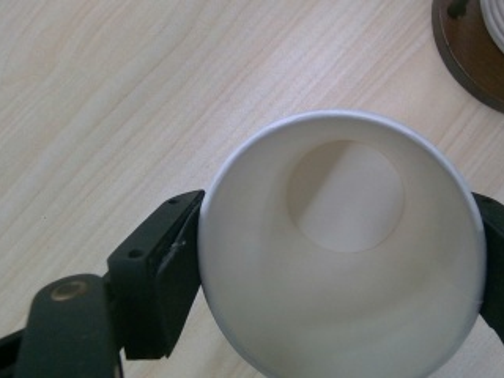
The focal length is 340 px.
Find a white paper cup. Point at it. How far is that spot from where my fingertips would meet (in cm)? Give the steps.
Where the fingertips would meet: at (322, 211), depth ≈ 11.4 cm
White paper cup: at (342, 243), depth ≈ 11.8 cm
Ahead = object depth − fingertip depth = 11.8 − 11.4 = 0.4 cm
Right of the fingertips ≈ 0.7 cm
Down from the fingertips ≈ 1.1 cm
Distance = √(ahead² + right² + down²) = √(0.4² + 0.7² + 1.1²) = 1.4 cm
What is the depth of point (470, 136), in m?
0.169
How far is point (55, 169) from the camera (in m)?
0.178
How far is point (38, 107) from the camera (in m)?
0.180
